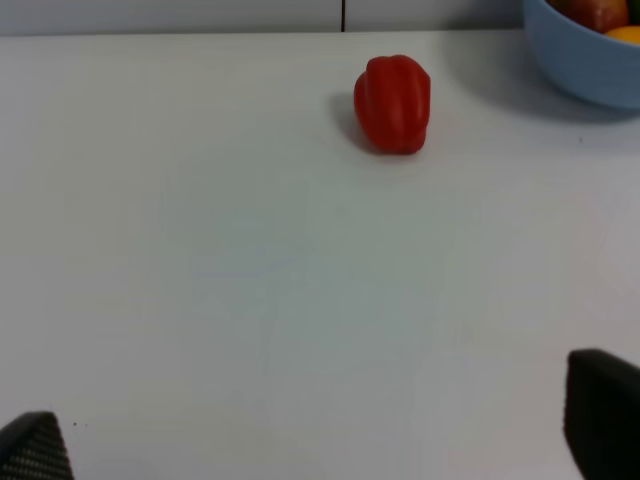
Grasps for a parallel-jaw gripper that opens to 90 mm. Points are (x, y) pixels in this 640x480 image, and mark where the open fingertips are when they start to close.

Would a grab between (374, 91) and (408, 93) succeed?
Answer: No

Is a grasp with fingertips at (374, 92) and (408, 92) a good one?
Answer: No

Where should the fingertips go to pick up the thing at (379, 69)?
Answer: [[347, 101], [437, 104]]

